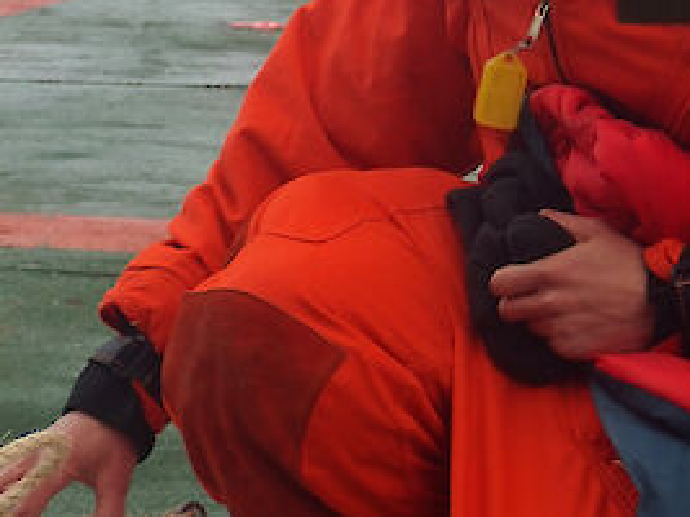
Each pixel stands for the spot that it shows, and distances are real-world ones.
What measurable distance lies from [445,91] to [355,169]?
12cm

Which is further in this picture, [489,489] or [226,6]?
[226,6]

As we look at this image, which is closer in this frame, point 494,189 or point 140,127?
point 494,189

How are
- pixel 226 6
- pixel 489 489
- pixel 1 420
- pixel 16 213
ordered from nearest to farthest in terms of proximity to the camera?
pixel 489 489
pixel 1 420
pixel 16 213
pixel 226 6

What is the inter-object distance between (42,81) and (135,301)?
4707 millimetres

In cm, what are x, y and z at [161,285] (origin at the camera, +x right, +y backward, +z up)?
(-17, -194, -3)

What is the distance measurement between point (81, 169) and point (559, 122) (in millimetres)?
3376

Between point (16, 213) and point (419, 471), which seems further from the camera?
point (16, 213)

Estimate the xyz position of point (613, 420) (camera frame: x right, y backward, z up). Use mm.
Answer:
(217, -1692, -132)

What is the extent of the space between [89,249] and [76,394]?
2.26 metres

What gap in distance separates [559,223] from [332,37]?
418 millimetres

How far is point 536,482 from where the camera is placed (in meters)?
1.72

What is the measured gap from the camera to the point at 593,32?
6.01 feet

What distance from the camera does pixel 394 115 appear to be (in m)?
2.07

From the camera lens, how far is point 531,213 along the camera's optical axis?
1817mm

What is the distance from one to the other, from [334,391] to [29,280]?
219 centimetres

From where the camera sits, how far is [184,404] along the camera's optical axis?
6.01ft

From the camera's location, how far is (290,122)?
6.82ft

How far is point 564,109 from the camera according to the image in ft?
6.06

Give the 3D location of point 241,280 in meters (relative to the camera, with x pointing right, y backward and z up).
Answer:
(-0.09, -1.78, -0.02)

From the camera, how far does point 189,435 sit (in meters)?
1.86

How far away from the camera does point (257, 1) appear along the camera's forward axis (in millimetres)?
9053

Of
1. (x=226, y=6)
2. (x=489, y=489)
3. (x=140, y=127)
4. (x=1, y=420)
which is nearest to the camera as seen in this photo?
(x=489, y=489)
